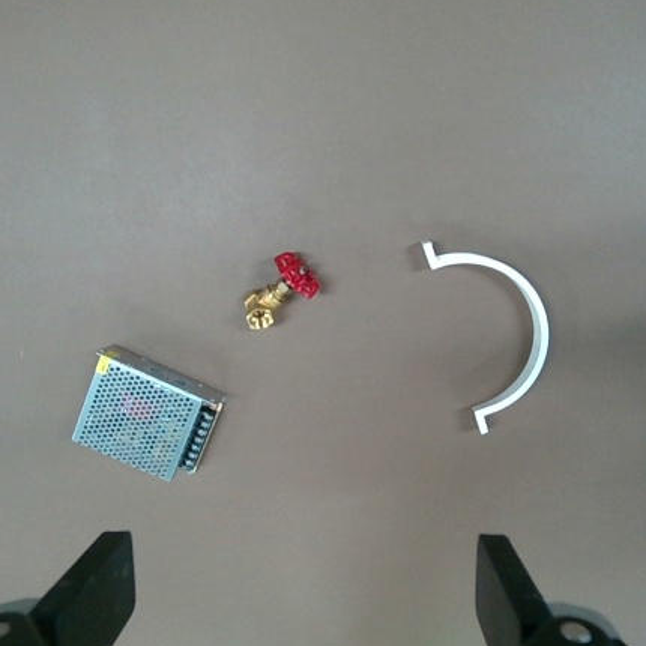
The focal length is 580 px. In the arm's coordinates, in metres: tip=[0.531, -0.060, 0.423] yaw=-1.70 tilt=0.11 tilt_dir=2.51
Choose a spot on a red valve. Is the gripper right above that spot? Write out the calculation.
Red valve: at (298, 275)
Spot straight below the gripper: (353, 330)
Offset right in the picture: about -0.047 m
Offset up in the picture: about 0.058 m
Picture right, in the arm's axes = (cos(yaw), sin(yaw)) = (cos(-1.70), sin(-1.70)) = (-0.129, -0.992)
Picture up, in the arm's axes = (-sin(yaw), cos(yaw)) = (0.992, -0.129)
Move = offset right * picture right + offset up * picture up = -0.047 * (-0.129, -0.992) + 0.058 * (0.992, -0.129) = (0.064, 0.039) m
New position = tip + move = (0.531, -0.060) + (0.064, 0.039) = (0.595, -0.021) m
Length of the move = sqrt(0.064^2 + 0.039^2) = 0.075 m
Lined up (within 0.02 m)? 0.075 >= 0.02, so no
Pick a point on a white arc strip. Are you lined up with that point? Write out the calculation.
White arc strip: at (519, 388)
Spot straight below the gripper: (353, 330)
Offset right in the picture: about 0.163 m
Offset up in the picture: about -0.057 m
Picture right, in the arm's axes = (cos(yaw), sin(yaw)) = (cos(-1.70), sin(-1.70)) = (-0.129, -0.992)
Picture up, in the arm's axes = (-sin(yaw), cos(yaw)) = (0.992, -0.129)
Move = offset right * picture right + offset up * picture up = 0.163 * (-0.129, -0.992) + (-0.057) * (0.992, -0.129) = (-0.078, -0.154) m
New position = tip + move = (0.531, -0.060) + (-0.078, -0.154) = (0.453, -0.214) m
Length of the move = sqrt((-0.078)^2 + (-0.154)^2) = 0.173 m
Lined up (within 0.02 m)? 0.173 >= 0.02, so no
